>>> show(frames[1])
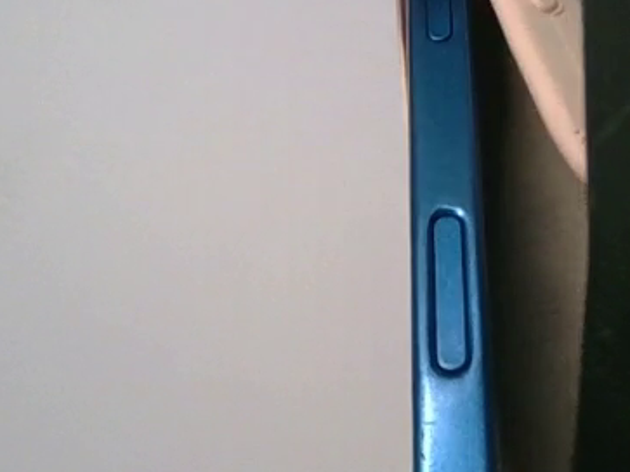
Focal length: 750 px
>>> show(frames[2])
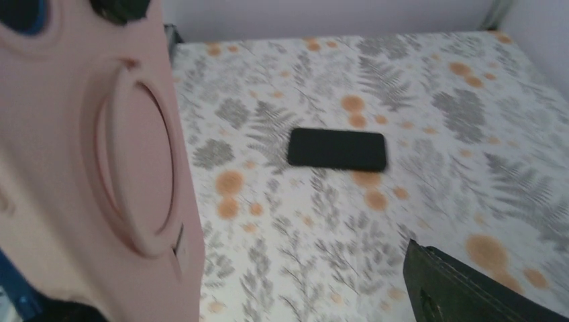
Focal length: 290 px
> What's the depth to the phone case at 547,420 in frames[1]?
0.099 m
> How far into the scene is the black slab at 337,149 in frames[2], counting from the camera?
0.432 m
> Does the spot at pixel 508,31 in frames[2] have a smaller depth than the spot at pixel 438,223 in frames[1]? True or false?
false
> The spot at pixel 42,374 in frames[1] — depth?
0.432 m
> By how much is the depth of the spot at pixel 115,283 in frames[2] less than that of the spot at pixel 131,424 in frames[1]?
0.350 m
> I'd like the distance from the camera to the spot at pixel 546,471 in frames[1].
0.099 m
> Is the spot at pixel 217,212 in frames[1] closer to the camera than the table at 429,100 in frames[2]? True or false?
true
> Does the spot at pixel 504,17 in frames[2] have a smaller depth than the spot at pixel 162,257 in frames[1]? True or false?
false
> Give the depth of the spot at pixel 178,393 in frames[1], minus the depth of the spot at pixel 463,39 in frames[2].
-0.189 m
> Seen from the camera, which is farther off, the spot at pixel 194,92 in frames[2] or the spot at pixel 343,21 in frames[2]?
the spot at pixel 343,21 in frames[2]
